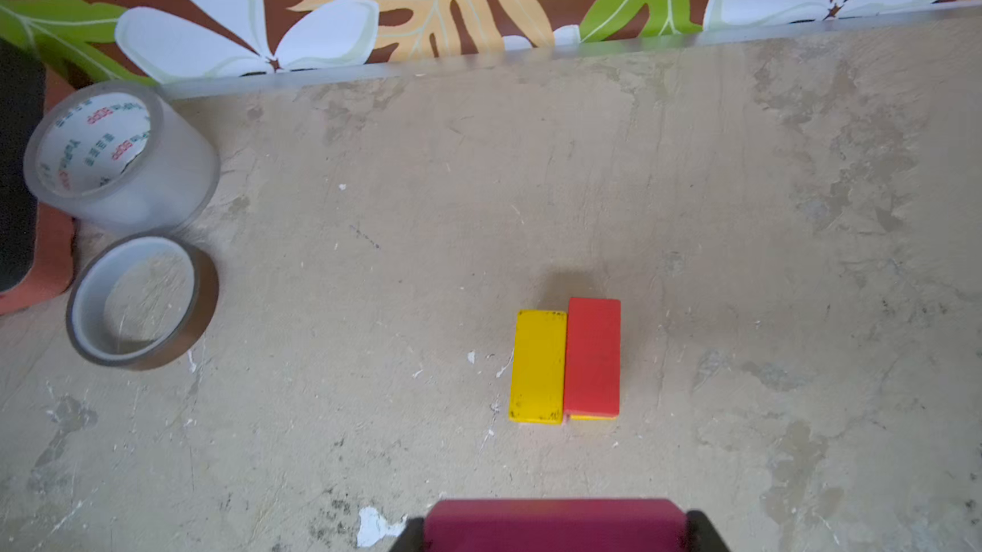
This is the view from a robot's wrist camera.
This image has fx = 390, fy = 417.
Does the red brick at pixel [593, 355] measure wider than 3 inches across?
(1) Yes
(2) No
2
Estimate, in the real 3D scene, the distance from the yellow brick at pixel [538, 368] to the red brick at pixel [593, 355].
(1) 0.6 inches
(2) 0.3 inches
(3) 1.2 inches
3
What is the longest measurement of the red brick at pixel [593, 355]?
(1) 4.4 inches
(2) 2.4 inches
2
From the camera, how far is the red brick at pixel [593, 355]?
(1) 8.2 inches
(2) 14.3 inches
1
